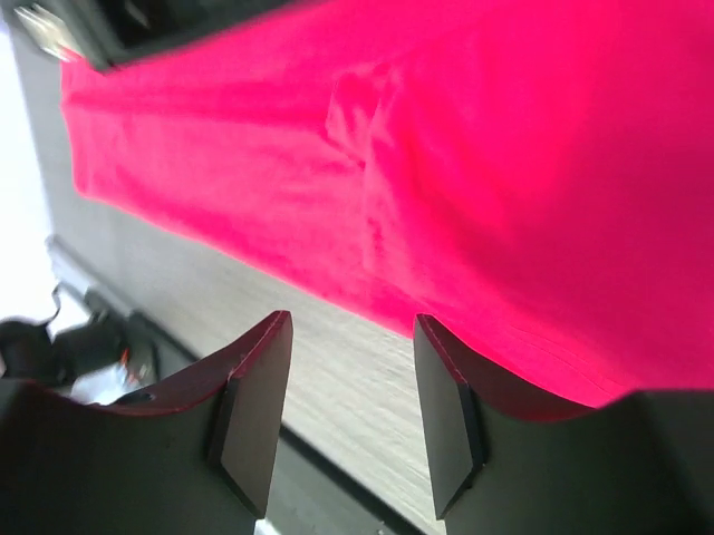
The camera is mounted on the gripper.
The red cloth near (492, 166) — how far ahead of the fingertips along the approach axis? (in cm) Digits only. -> 5.7
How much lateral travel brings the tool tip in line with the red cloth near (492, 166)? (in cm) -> right: 5.5
